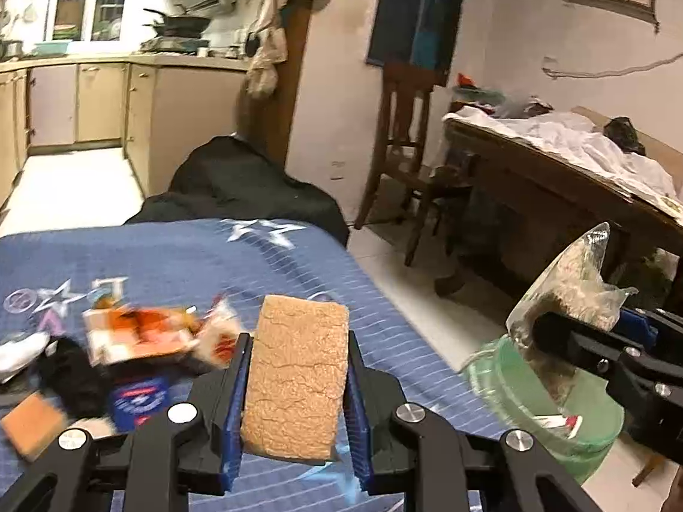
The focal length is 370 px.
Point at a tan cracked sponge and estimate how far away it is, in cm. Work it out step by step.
Location: (295, 374)
Edge pixels: (248, 372), (345, 386)
Size in the image = sqrt((345 - 248)**2 + (386 - 372)**2) = 98 px
Physical size ~ 2.7 cm
Depth = focal length * physical size / size in the image = 370 * 2.7 / 98 = 10.2 cm
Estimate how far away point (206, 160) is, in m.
1.515
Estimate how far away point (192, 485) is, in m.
0.068
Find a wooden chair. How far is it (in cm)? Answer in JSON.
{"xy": [406, 164], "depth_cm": 185.2}
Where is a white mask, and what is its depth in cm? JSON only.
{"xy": [9, 356], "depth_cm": 25.0}
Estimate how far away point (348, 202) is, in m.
2.010
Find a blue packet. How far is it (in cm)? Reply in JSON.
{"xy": [141, 401], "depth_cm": 26.3}
